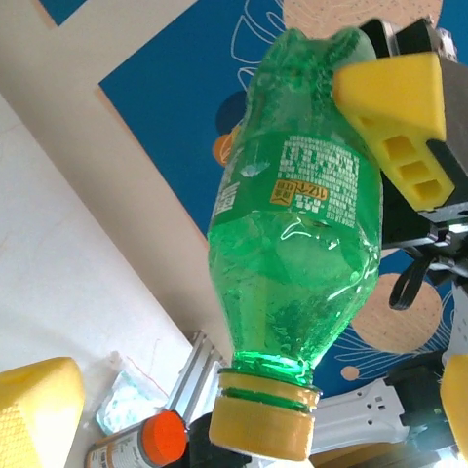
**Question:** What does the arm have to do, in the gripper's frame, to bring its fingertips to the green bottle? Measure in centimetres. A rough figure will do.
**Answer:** Right: 1cm, up: 2cm and forward: 3cm

